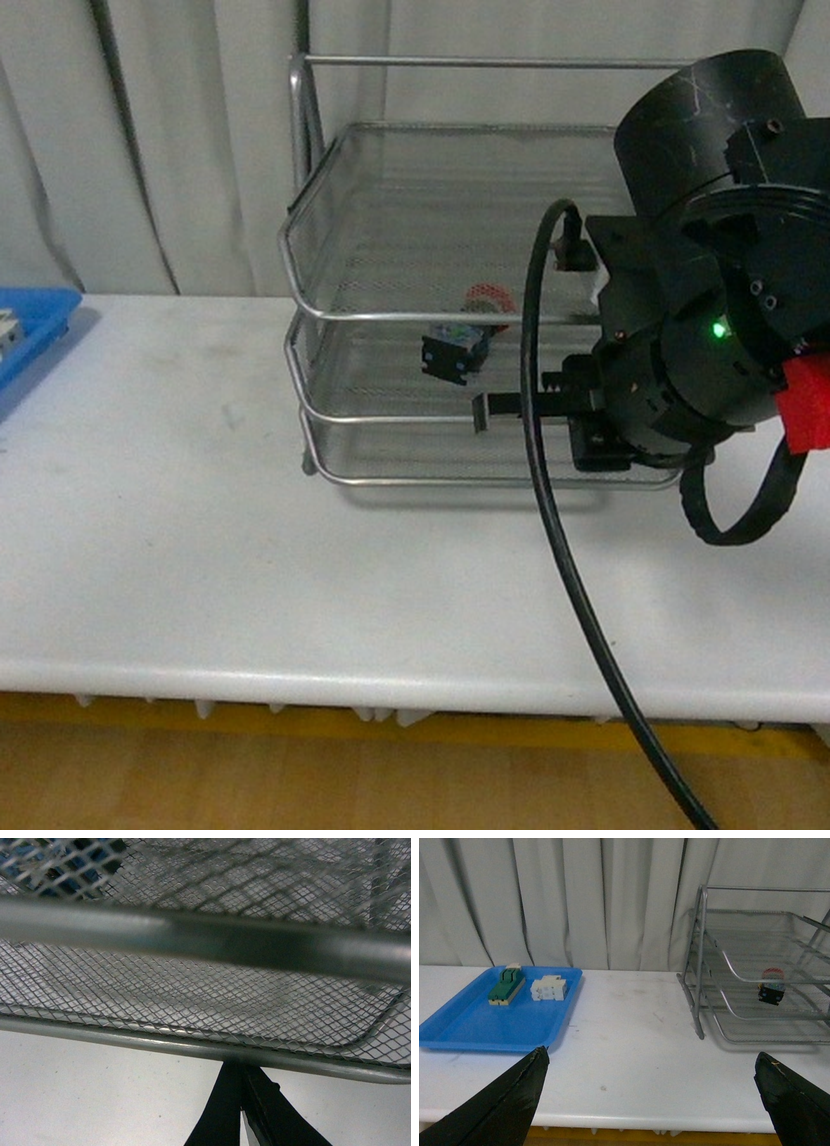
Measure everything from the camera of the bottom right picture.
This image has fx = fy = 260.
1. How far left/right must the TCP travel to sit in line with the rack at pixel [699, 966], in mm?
140 millimetres right
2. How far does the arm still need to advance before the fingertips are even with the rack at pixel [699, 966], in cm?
38.5 centimetres
